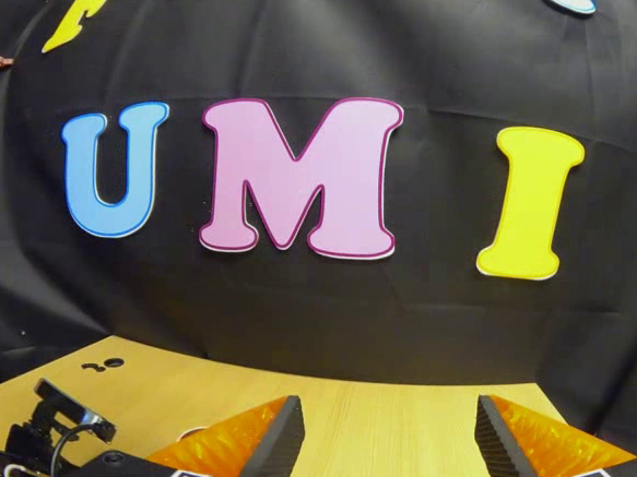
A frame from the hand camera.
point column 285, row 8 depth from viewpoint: 56.7 cm
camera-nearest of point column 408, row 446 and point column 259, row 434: point column 259, row 434
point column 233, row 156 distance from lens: 59.6 cm
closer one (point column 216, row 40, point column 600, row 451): point column 600, row 451
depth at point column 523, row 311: 56.0 cm
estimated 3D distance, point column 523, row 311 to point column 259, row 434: 61.2 cm
